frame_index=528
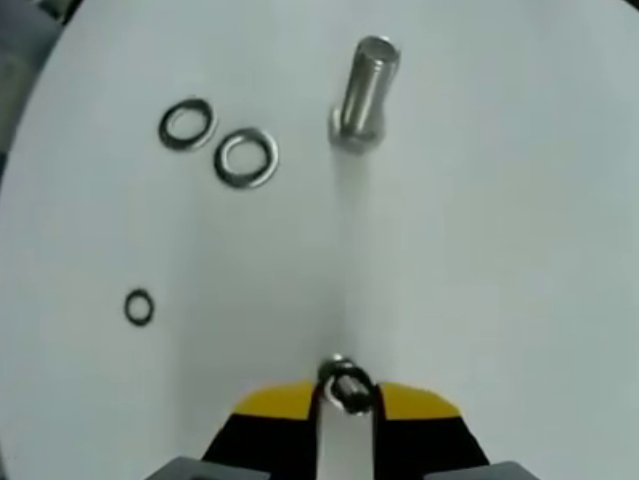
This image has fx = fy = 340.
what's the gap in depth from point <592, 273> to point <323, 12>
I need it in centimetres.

3.4 centimeters

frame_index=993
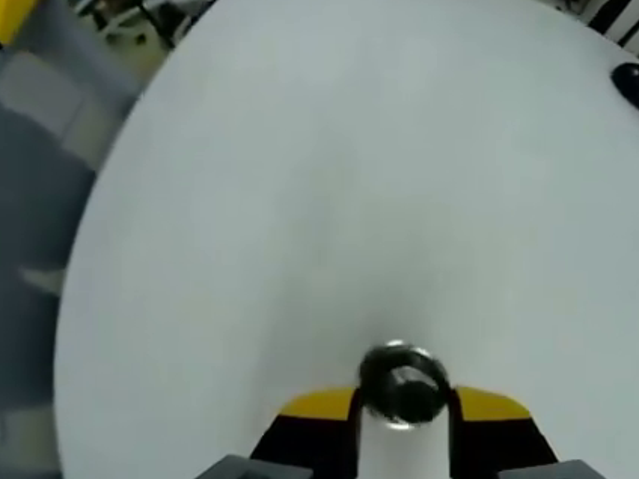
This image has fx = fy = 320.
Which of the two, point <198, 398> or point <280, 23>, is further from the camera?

point <280, 23>

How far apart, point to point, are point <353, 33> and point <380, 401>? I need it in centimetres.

24.8 centimeters

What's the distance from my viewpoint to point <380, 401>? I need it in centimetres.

11.0 centimeters

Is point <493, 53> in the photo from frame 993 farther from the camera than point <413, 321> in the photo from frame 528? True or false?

true

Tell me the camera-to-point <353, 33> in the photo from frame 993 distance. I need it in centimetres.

21.5 centimeters

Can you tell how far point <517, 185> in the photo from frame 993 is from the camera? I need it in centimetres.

16.8 centimeters

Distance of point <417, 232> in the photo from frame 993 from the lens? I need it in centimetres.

16.9 centimeters

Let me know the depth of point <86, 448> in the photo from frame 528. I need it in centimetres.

13.0 centimeters

